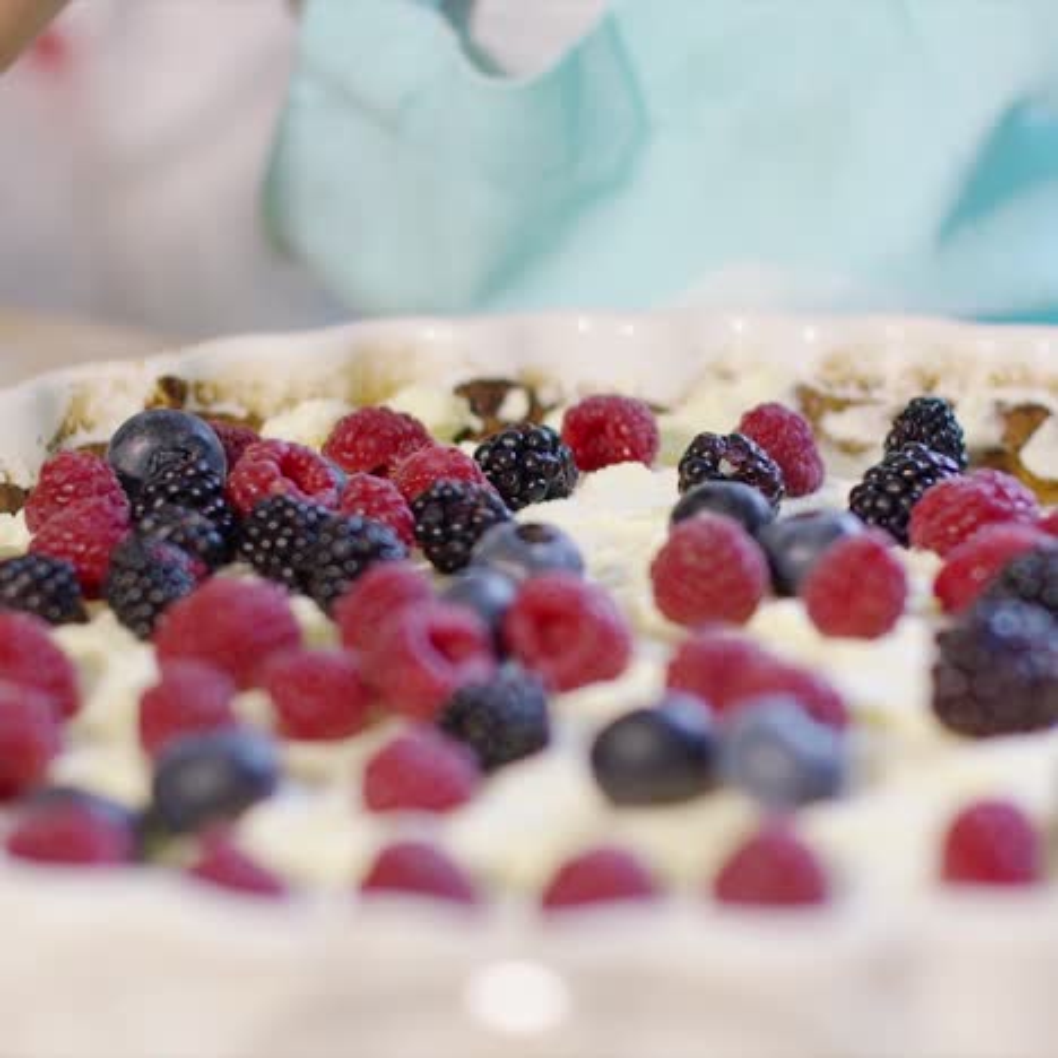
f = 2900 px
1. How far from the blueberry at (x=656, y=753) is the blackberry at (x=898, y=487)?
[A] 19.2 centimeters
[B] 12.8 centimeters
[B] 12.8 centimeters
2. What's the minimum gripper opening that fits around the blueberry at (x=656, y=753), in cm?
1.8 centimeters
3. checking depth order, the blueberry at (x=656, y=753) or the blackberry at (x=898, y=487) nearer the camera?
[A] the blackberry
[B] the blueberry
[B] the blueberry
